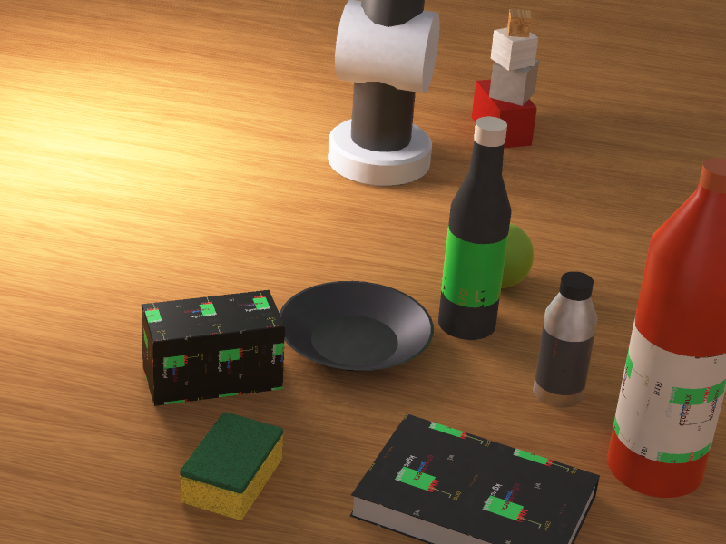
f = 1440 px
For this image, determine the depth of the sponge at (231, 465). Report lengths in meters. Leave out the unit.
1.22
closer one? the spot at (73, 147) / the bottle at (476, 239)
bottle at (476, 239)
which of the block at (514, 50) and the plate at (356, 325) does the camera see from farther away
block
